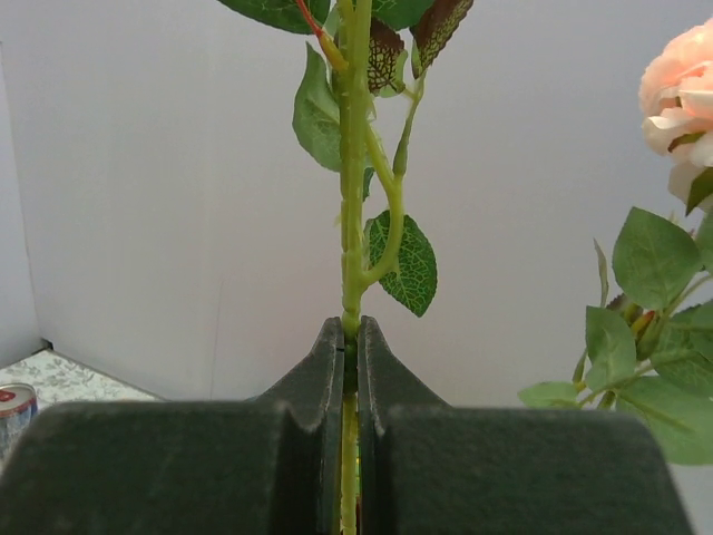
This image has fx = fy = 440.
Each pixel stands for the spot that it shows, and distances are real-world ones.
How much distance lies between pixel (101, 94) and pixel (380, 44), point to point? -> approx. 66.8 centimeters
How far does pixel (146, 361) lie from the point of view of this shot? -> approx. 74.4 centimeters
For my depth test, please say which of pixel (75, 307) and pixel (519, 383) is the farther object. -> pixel (75, 307)
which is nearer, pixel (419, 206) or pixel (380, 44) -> pixel (380, 44)
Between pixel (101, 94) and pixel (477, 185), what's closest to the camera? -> pixel (477, 185)
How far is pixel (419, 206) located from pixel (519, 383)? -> approx. 24.8 centimeters
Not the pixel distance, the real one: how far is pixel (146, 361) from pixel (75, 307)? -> approx. 17.2 centimeters
